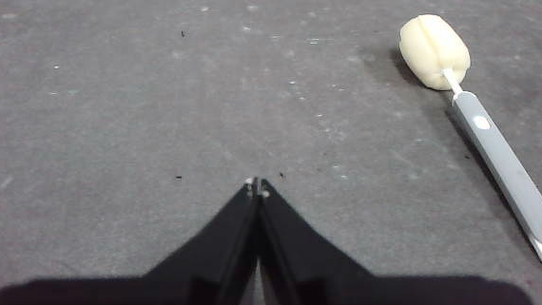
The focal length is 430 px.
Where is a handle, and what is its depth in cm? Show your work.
Location: (532, 210)
Opposite edges: (499, 185), (525, 170)
Span in the image = √((525 − 499)² + (185 − 170)²) = 30 px
Actual span ≈ 2.0 cm
Distance = focal length × actual span / span in the image = 430 × 2.0 / 30 = 28.7 cm
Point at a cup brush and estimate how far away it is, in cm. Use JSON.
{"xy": [435, 53], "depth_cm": 40.3}
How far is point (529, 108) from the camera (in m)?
0.399
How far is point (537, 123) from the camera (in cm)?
37.9
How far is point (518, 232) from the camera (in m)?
0.273
